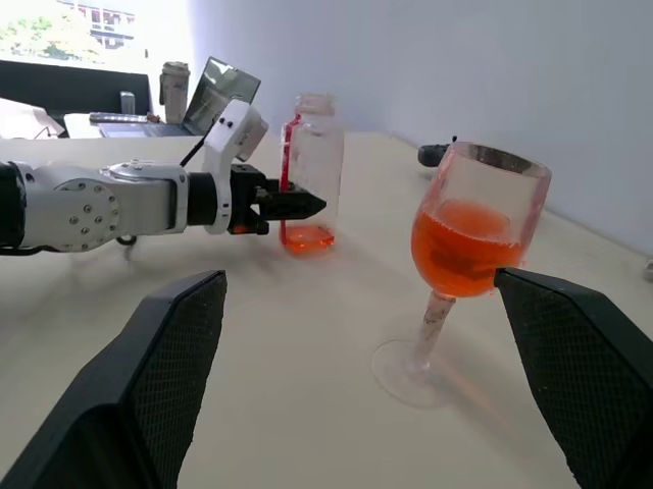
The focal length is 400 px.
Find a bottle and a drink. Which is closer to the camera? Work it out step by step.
Bottle: at (311, 138), depth ≈ 37.7 cm
Drink: at (463, 243), depth ≈ 21.5 cm
Compare the depths: 21.5 < 37.7
Closer to the camera: drink
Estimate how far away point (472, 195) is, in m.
0.213
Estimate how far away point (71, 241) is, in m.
0.300
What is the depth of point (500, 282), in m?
0.102
